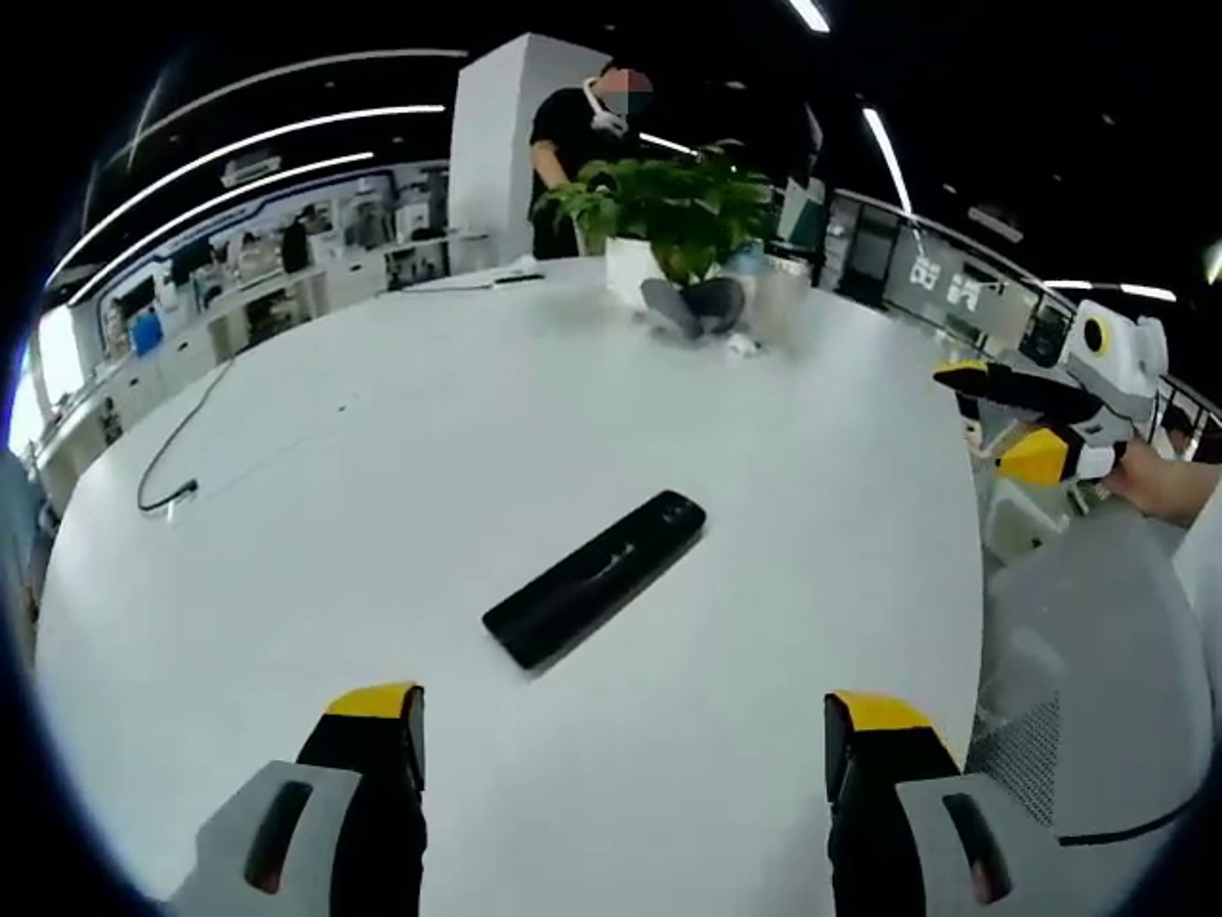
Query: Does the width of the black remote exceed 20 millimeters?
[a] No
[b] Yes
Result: b
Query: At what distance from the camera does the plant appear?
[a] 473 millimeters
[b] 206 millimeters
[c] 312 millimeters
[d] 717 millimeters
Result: a
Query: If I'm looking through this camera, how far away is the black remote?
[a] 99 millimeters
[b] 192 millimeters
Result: b
